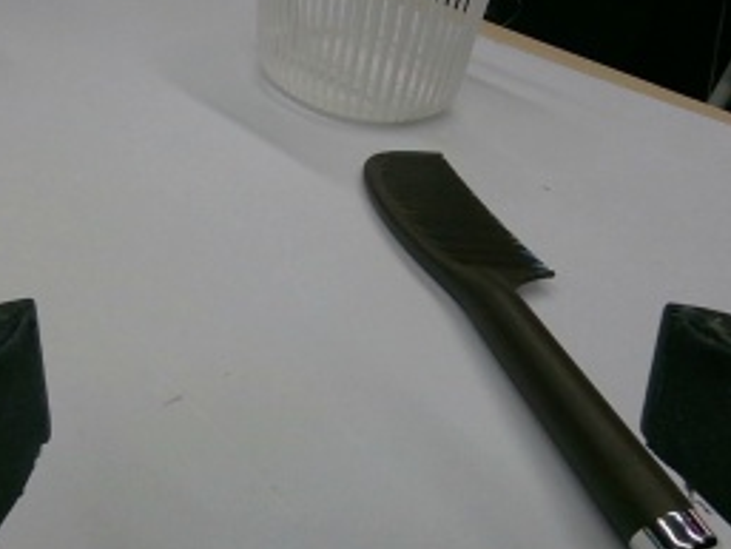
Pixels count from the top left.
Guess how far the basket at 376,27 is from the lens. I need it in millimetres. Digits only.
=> 308
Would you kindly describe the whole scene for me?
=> A dark comb with a long handle and a shiny silver band lies on a pale surface. Behind it stands a whitish slatted container, only partly in view. Two dark gripper fingers show at the left and right edges of the photo.
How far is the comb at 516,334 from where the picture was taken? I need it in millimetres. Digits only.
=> 214
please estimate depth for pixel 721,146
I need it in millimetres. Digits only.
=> 386
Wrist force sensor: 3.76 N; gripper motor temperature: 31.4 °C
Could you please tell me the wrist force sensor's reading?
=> 3.76 N
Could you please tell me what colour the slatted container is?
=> The slatted container is a translucent white.
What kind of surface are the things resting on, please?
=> A plain white tabletop
